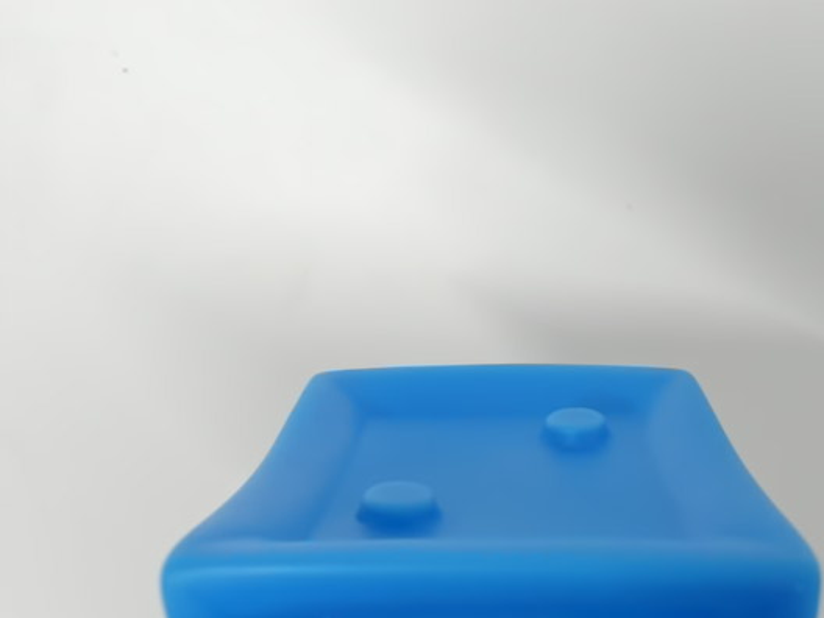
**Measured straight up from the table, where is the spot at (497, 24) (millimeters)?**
0 mm

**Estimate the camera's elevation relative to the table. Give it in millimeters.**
173 mm

